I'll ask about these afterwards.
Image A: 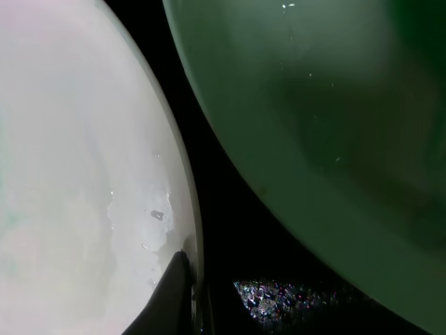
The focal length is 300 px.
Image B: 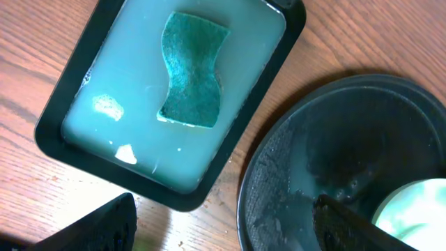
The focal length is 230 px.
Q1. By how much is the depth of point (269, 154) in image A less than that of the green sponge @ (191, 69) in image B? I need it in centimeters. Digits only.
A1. 17.7

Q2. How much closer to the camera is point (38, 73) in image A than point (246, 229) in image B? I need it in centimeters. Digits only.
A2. 22.8

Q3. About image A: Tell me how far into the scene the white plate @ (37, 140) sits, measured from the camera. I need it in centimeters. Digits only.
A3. 9.5

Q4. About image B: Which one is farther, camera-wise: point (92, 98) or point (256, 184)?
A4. point (256, 184)

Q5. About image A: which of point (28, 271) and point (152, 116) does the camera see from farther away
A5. point (28, 271)

